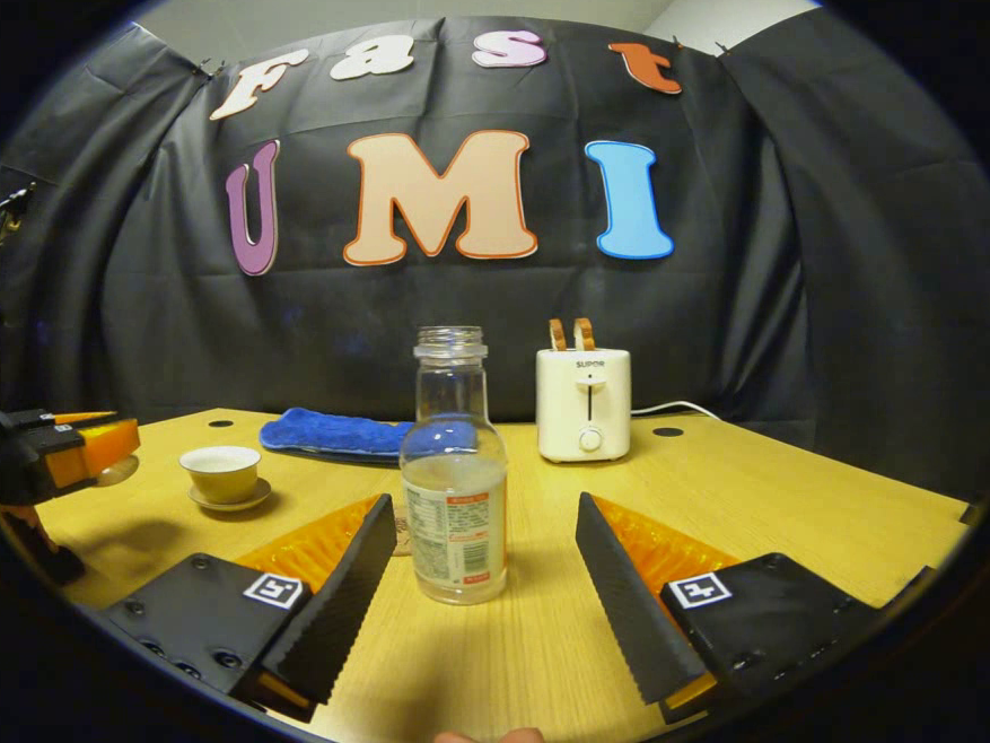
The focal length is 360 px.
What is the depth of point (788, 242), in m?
0.627
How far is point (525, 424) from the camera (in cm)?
74.6
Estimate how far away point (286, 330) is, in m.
0.700
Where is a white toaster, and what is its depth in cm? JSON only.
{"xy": [583, 404], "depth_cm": 47.2}
